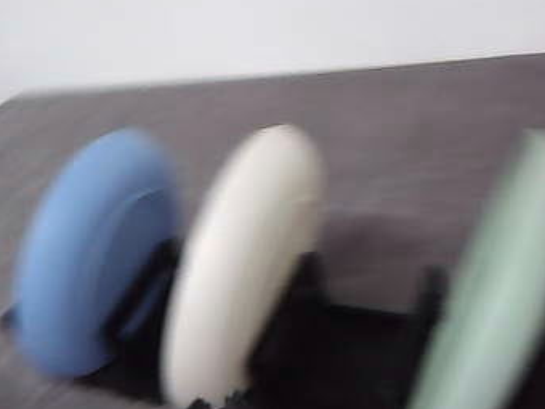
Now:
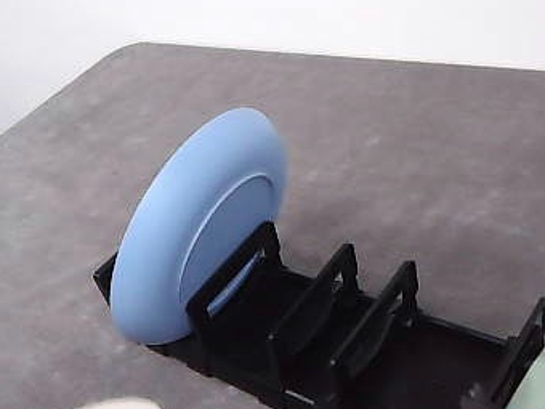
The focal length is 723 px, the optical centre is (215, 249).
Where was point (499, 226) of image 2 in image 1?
[386, 211]
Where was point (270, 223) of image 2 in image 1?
[170, 240]
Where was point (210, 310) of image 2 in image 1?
[124, 334]
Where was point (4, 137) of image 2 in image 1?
out of view
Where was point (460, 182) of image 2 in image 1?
[346, 175]
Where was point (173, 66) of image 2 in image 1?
[62, 109]
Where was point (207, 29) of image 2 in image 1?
[90, 69]
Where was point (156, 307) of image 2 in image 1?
[66, 337]
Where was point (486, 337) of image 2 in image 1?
[388, 314]
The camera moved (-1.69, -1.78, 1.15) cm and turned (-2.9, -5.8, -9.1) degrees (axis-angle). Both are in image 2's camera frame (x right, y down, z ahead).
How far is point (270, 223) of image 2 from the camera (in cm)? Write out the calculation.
In image 1: (170, 240)
Lens distortion: small
With the camera's turn undone = (170, 240) rotated by (2.9, 5.8, 9.1) degrees = (248, 202)
Disparity in x = 248 - 270 = -22 px
Pixels from centre = 248 - 215 = 33 px
Depth = (focal length · move right - pixels from centre · move ahead) / disparity = (723 · (-1.69) - 33 · 1.15) / (-22) = (-1221.87 - 37.95) / (-22) = -1259.82 / (-22) = 57.3 cm
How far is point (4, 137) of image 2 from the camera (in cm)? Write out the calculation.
In image 1: out of view, so can't triangulate
Depth by eye ≈ 102.6 cm
